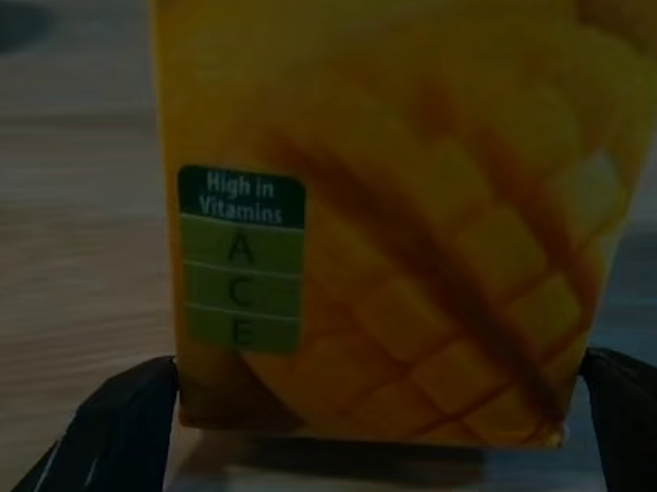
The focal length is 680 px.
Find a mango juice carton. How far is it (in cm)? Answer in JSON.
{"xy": [415, 61], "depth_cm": 7.8}
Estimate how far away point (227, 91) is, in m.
0.080
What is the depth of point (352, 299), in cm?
9.2
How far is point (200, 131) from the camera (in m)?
0.083
